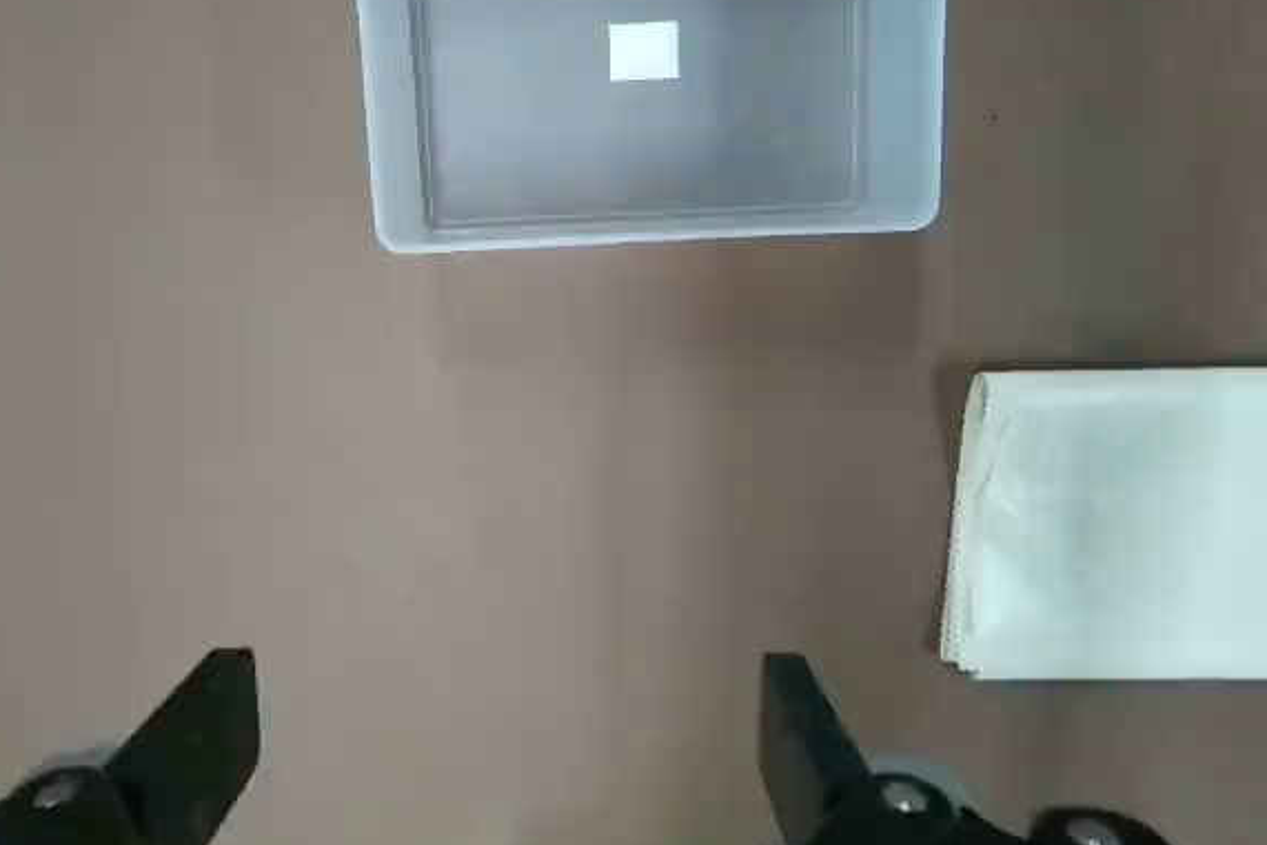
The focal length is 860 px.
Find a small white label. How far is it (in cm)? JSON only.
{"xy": [642, 47], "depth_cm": 56.8}
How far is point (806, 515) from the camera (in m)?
0.620
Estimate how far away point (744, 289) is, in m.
0.594
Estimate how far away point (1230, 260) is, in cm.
58.4
